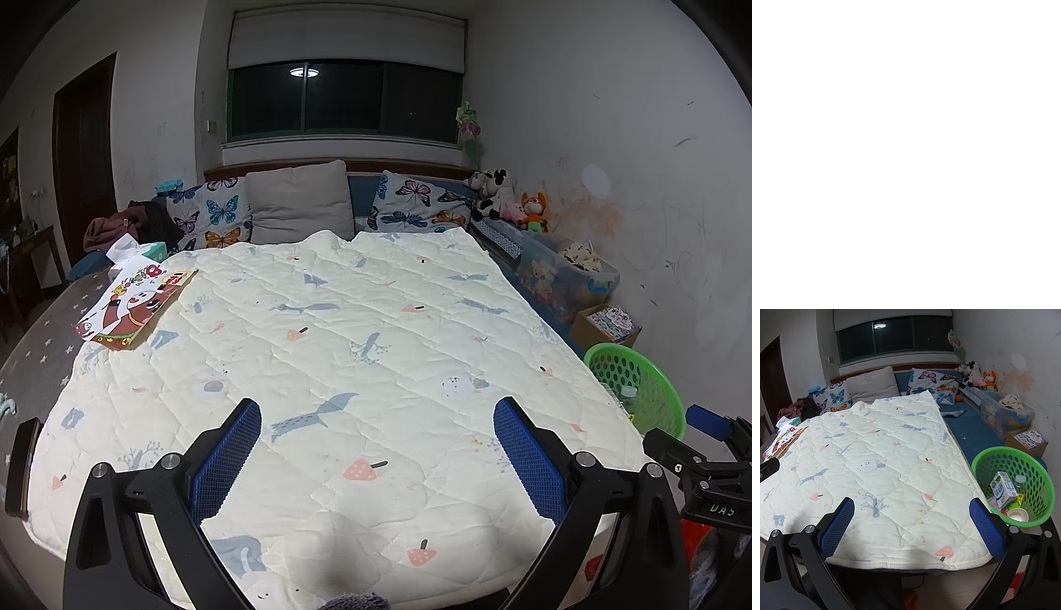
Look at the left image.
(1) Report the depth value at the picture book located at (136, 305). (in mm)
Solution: Approximately 396 mm.
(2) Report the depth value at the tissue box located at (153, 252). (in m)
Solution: That's 0.526 m.
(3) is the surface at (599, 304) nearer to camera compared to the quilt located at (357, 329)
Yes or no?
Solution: no
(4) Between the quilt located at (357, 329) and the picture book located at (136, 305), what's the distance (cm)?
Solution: Roughly 41.3 cm.
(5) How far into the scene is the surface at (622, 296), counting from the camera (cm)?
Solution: Roughly 87.3 cm from the viewpoint.
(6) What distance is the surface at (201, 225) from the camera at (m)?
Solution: The surface at (201, 225) sits about 1.407 m away.
